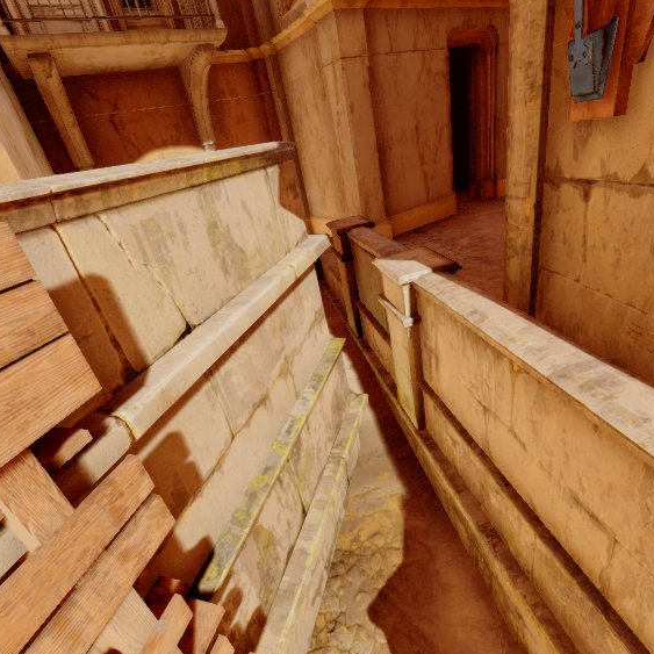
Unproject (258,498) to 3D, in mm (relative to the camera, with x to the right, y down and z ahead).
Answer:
(-474, 1207, 2631)

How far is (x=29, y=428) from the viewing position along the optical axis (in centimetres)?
113

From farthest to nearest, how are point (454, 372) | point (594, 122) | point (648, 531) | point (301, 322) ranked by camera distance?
point (301, 322) → point (454, 372) → point (594, 122) → point (648, 531)

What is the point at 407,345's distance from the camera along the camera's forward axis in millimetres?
3642

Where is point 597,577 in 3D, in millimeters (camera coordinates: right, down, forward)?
(1414, 1309, 1882)

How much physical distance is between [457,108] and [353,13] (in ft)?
17.1

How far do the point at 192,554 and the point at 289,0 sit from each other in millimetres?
10459

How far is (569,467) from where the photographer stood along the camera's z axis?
1870 millimetres

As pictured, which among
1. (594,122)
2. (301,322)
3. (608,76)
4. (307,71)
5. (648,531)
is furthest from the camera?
(307,71)

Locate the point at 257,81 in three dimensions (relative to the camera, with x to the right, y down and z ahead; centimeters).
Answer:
(-173, -617, 943)

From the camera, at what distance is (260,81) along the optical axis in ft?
30.7

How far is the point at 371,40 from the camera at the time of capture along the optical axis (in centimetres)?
736

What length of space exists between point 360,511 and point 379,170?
6.81 meters

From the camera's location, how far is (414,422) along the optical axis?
4139mm

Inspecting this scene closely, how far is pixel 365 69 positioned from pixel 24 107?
6695 millimetres

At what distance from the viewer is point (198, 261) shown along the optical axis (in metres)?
2.27

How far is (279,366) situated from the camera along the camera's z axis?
319 centimetres

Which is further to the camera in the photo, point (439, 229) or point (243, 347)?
point (439, 229)

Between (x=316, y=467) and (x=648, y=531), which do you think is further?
(x=316, y=467)

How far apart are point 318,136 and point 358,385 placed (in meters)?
6.23

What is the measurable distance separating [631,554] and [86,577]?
221cm

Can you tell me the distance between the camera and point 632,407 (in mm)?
1486

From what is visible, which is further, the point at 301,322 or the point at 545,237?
the point at 301,322
